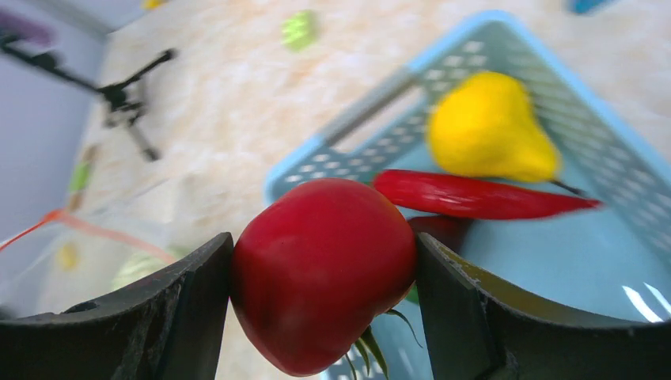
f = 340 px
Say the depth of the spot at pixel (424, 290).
The distance from the camera to the spot at pixel (424, 290) is 0.126 m.
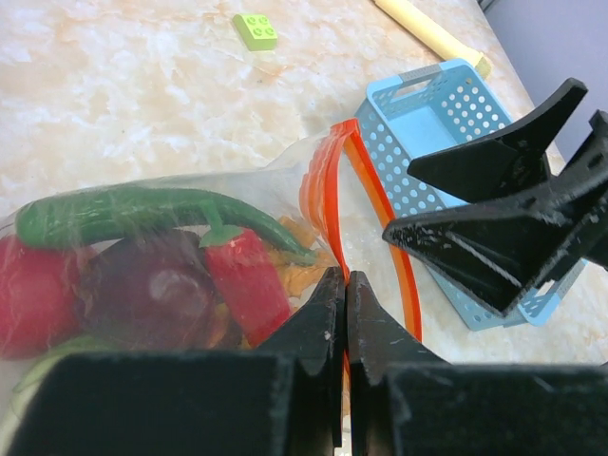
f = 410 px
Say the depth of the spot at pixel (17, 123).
The distance from the camera to the spot at pixel (17, 123) is 0.349 m.
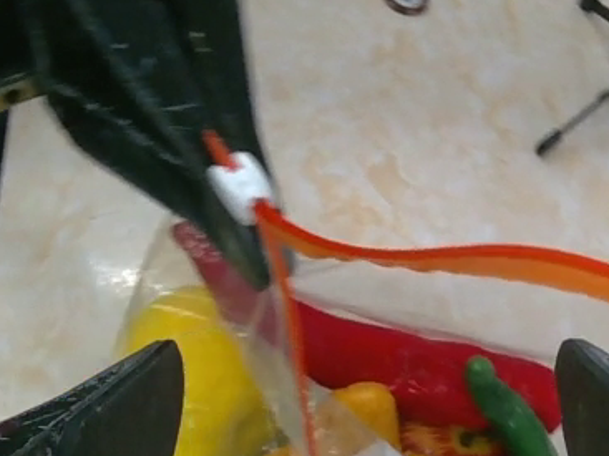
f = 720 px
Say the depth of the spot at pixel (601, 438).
The distance from the camera to the spot at pixel (601, 438) is 0.114 m.
